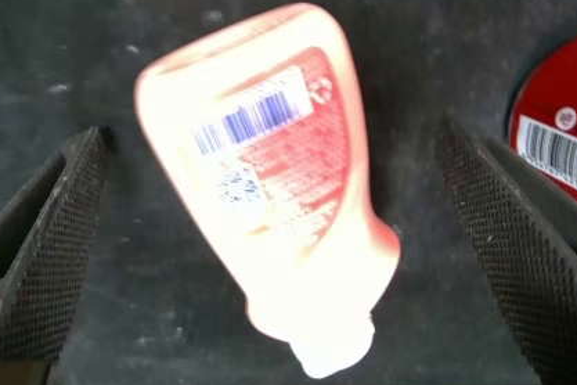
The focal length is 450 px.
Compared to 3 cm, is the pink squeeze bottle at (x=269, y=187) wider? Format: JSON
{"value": true}
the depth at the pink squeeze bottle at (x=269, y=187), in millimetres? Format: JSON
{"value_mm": 116}
